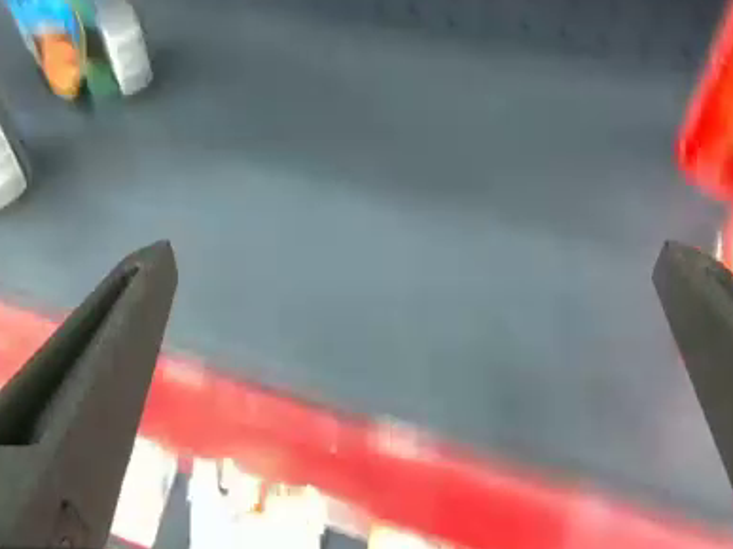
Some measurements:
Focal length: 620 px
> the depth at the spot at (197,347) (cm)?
27.4 centimeters.
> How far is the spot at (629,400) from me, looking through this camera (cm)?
25.5 centimeters.
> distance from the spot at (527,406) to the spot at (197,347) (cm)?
14.4 centimeters.
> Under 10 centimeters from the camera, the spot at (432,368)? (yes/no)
No.
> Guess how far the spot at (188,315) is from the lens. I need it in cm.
28.5 centimeters.
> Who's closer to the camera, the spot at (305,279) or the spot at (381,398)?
The spot at (381,398).
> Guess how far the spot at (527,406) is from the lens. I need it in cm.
25.5 centimeters.
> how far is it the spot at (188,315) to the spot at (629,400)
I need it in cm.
19.6 centimeters.
